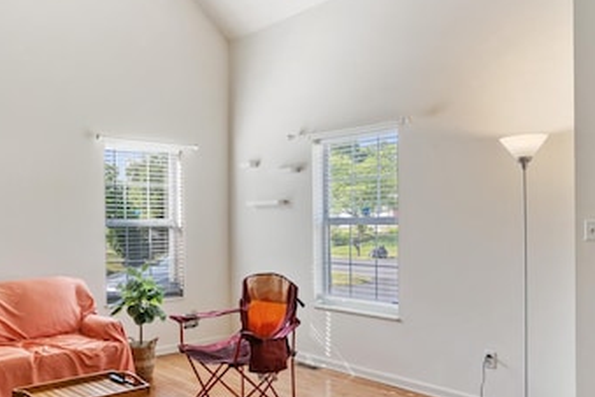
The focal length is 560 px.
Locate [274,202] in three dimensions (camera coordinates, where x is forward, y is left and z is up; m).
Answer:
(5.33, 0.24, -0.04)

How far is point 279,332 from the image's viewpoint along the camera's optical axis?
3.47 metres

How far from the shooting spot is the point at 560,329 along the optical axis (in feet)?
12.1

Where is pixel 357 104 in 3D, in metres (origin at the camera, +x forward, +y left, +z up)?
(4.74, -0.46, 0.77)

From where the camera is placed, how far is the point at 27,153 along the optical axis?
4361 mm

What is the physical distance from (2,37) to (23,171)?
1.08 metres

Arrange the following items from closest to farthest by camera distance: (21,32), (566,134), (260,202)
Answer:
(566,134) < (21,32) < (260,202)

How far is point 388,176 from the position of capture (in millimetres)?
4613

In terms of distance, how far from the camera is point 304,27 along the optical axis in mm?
5166

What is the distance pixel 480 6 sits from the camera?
13.3 ft

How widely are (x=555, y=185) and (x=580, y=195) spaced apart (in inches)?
16.9

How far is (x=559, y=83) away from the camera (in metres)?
3.71

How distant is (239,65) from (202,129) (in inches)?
30.2

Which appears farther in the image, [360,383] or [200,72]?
[200,72]

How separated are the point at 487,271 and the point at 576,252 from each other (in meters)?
0.77

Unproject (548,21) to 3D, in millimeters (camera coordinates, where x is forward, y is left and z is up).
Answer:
(3752, -1514, 1085)

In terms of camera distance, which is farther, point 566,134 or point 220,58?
point 220,58

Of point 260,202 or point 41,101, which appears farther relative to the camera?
point 260,202

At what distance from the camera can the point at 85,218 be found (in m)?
4.72

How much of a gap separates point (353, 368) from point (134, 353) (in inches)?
71.3

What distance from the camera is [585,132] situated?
3.28 metres

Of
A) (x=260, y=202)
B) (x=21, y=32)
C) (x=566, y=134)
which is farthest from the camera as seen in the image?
(x=260, y=202)

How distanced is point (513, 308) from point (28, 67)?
4.06 m
